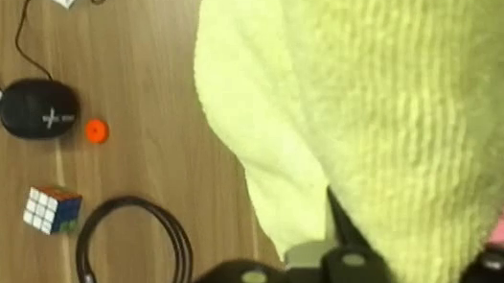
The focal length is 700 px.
Would you mind estimating how wide the puzzle cube is? (in inches) About 3.3 in
For the log: distance between the yellow cloth near (416, 27) and the puzzle cube near (52, 210)? (in inches) About 40.6 in
Is the puzzle cube or the yellow cloth the nearer one? The yellow cloth
